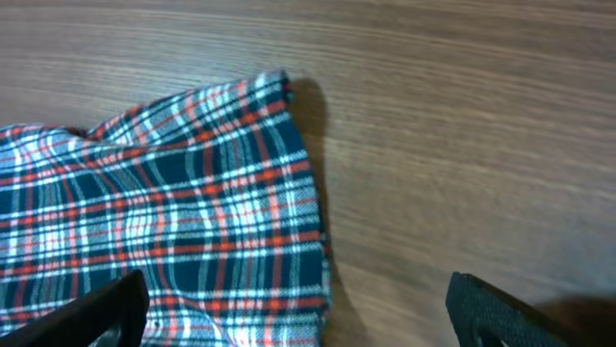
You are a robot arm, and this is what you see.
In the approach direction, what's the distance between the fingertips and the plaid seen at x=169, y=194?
It's 110 millimetres.
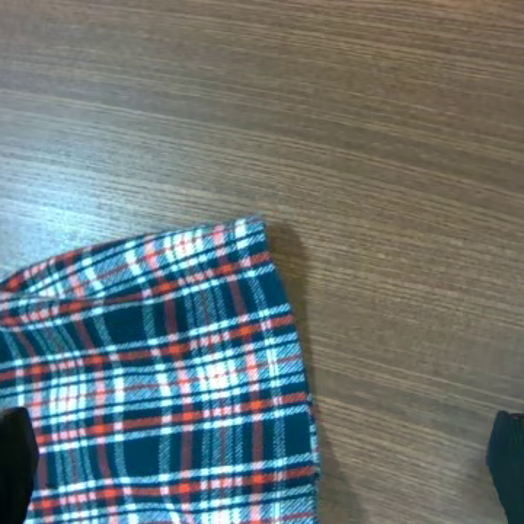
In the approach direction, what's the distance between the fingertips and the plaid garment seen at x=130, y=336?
It's 138 millimetres.
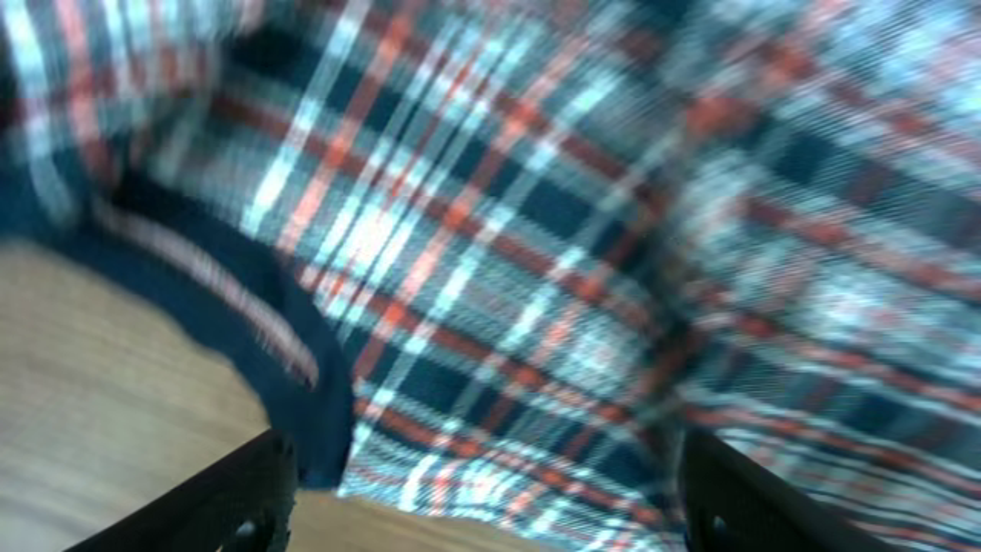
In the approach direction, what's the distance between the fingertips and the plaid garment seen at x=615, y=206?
It's 76 millimetres.
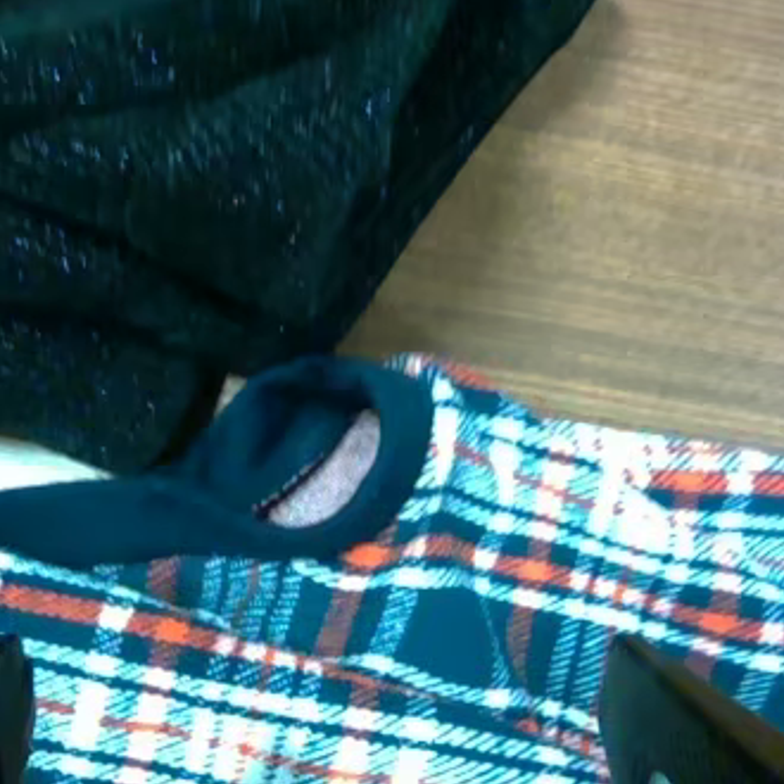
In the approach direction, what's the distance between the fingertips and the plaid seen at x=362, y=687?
It's 52 millimetres.
